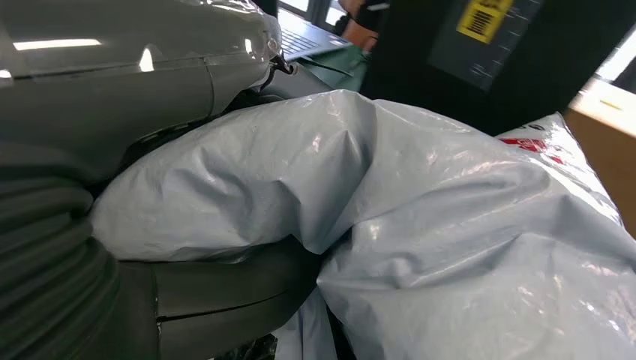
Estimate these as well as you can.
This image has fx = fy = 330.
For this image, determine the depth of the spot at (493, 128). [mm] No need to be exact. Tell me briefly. I'd estimate 231mm.
